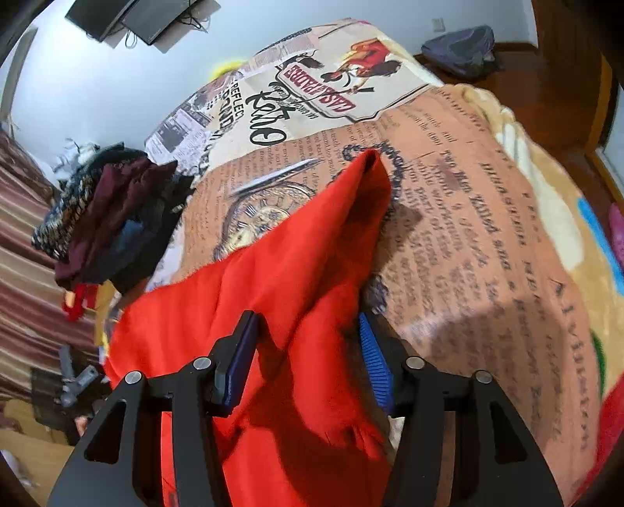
please estimate depth for the point at (x=463, y=192)
(in centimetres) Digits only.
12.1

What depth would a depth sensor at the camera report for the point at (x=259, y=228), in centimetres? Digits only.
25.4

What distance separates the point at (x=398, y=181) from the camera, in centimetres? Digits only.
15.7

Tell me: the point at (x=379, y=68) or the point at (x=442, y=257), which is nearer the camera?
point at (x=442, y=257)

How far off is the point at (x=153, y=281) from whoever took this picture, in centimetres? Digits only.
34.1

Depth to the point at (x=343, y=298), please. (in centimetres) Digits only.
11.4

